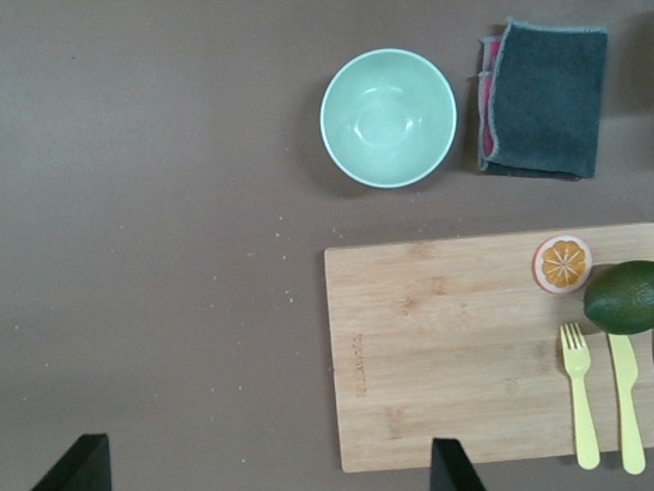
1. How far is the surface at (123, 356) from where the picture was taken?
556 millimeters
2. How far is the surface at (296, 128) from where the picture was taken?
529 millimeters
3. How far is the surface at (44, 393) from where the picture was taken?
560 millimeters
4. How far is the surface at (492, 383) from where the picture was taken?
555 millimeters
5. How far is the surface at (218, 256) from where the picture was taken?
544 millimeters
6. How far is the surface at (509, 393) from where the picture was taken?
557 millimeters
